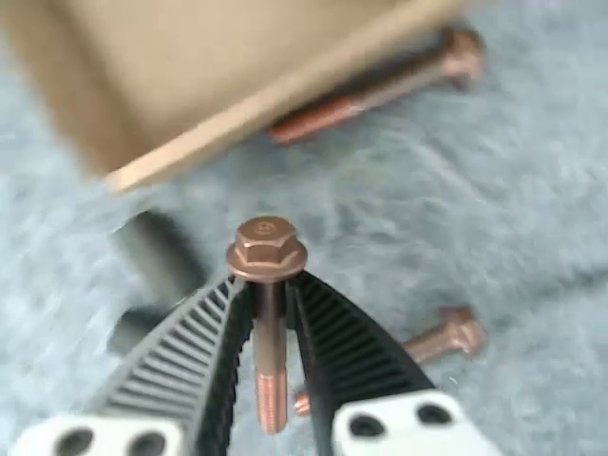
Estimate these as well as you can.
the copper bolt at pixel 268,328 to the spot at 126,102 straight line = 106 millimetres
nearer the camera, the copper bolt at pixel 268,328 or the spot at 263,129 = the copper bolt at pixel 268,328
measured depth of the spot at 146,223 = 158 millimetres
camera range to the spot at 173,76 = 167 millimetres
